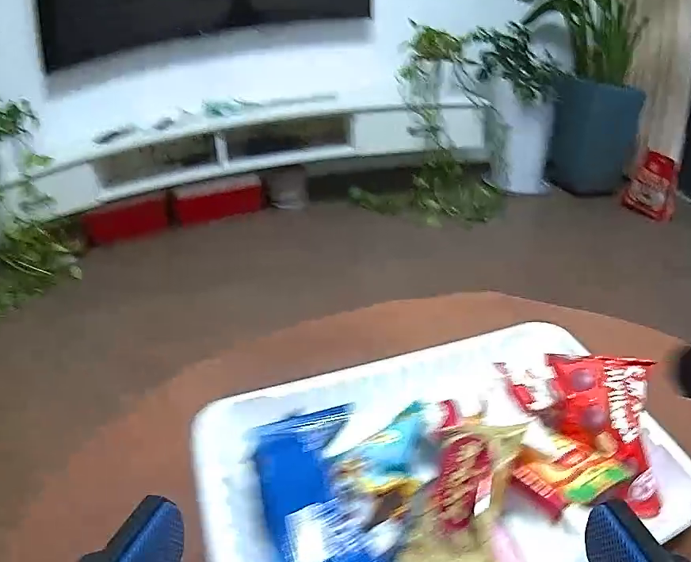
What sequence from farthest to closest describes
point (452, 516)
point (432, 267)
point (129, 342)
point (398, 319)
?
point (432, 267) > point (129, 342) > point (398, 319) > point (452, 516)

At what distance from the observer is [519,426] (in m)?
0.23

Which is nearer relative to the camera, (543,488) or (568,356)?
(543,488)

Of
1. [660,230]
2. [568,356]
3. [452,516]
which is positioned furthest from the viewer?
[660,230]

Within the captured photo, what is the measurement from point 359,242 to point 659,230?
1261mm

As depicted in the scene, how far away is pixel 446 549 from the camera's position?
189 mm

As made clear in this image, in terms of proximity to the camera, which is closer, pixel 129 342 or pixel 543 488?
pixel 543 488

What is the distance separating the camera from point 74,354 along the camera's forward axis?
3.903ft

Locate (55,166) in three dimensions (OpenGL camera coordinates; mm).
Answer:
(-1002, 435, -1462)

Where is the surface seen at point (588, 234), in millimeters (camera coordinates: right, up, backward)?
(894, 202, -1665)

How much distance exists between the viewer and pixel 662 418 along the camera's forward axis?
0.977ft

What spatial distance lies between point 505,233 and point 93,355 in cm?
137.1

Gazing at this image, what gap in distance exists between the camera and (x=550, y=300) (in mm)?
1294

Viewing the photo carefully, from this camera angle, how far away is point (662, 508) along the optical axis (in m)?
0.21

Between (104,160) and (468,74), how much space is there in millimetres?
1415

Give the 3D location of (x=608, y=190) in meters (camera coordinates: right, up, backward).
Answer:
(1.180, 0.455, -1.983)

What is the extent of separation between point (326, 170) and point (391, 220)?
399mm

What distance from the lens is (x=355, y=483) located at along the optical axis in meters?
0.22

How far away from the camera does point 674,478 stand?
221mm

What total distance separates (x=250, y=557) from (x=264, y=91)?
73.33 inches

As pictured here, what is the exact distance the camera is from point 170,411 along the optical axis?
0.34 m

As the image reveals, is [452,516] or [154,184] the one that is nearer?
[452,516]

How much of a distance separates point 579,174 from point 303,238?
120.8 centimetres
